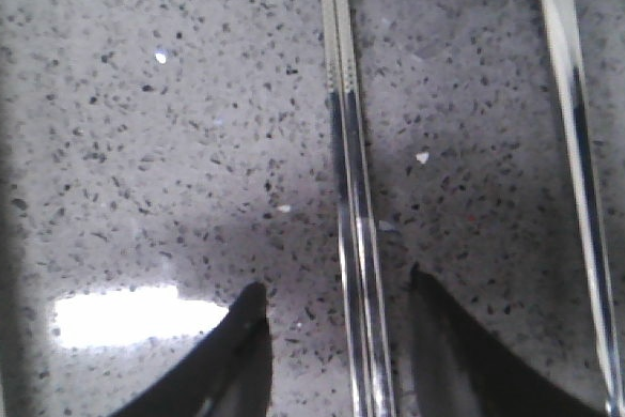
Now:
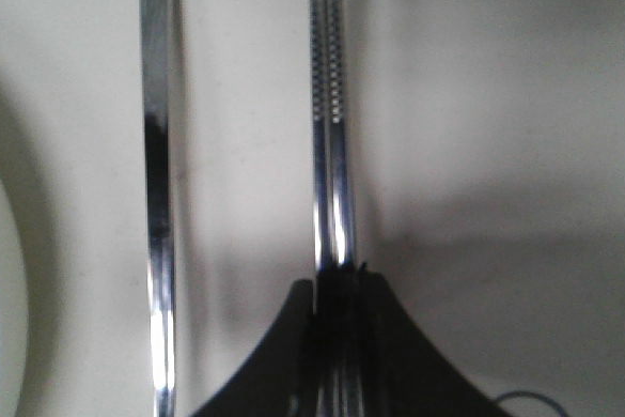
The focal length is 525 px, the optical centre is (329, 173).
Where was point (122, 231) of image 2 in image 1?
out of view
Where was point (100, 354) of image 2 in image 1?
out of view
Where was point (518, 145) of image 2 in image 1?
out of view
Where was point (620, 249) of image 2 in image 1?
out of view
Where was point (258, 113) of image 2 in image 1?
out of view
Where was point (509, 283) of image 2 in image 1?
out of view
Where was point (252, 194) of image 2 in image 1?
out of view
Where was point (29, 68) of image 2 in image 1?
out of view
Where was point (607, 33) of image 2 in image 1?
out of view
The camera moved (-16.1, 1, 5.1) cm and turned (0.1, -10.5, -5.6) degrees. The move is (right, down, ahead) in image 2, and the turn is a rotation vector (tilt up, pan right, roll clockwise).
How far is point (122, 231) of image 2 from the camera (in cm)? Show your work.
In image 1: out of view, so can't triangulate
Depth ≈ 14.7 cm
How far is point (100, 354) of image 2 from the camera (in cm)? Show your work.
In image 1: out of view, so can't triangulate
Depth ≈ 14.9 cm
